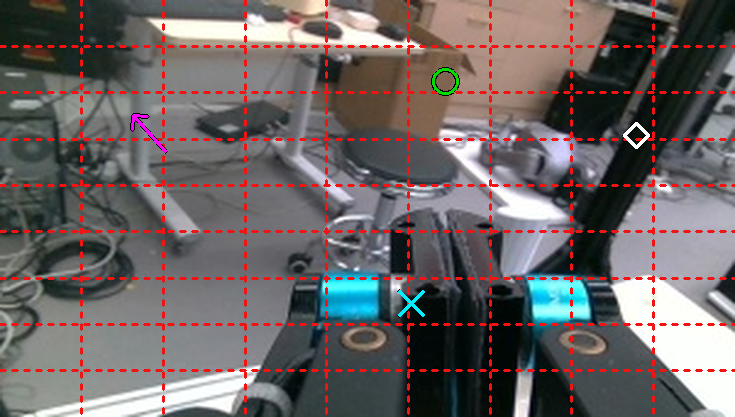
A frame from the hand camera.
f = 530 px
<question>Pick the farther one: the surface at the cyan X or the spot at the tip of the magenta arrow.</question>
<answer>the spot at the tip of the magenta arrow</answer>
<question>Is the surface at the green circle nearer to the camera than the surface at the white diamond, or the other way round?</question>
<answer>the surface at the white diamond</answer>
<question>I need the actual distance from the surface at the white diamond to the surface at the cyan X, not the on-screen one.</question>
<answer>4.7 feet</answer>
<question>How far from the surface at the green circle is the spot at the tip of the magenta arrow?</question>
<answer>4.1 feet</answer>
